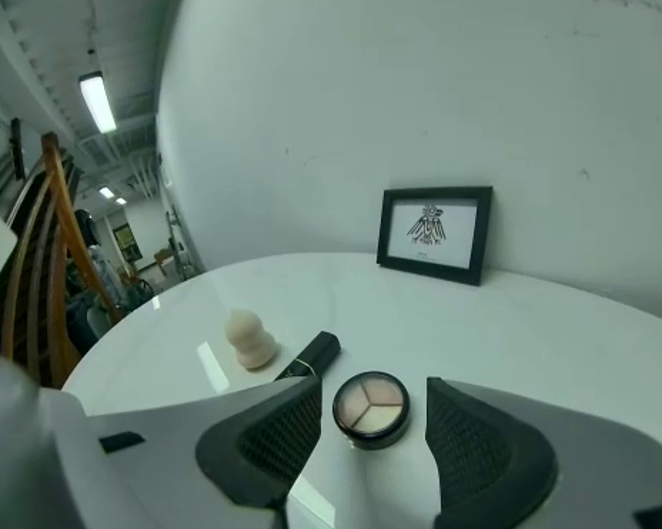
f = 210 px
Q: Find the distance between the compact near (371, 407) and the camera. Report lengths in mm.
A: 117 mm
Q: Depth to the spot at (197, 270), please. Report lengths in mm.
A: 3447 mm
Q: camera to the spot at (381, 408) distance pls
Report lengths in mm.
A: 114 mm
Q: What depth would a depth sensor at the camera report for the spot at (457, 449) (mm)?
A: 65 mm
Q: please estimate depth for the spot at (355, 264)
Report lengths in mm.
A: 355 mm
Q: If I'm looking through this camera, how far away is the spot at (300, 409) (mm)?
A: 88 mm
